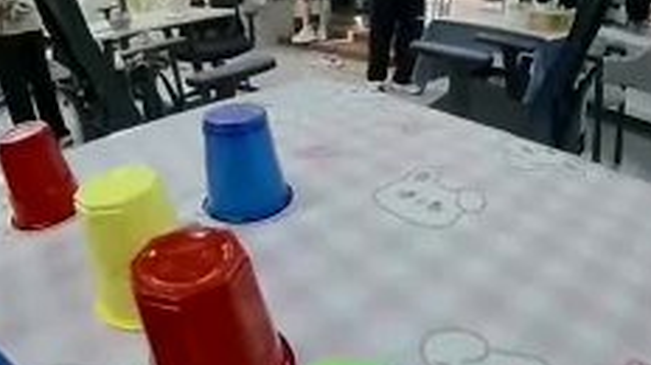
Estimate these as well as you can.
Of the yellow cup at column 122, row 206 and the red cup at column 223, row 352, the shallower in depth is the red cup.
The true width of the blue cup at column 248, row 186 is 0.051 metres.
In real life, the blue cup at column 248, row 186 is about 0.084 metres long.
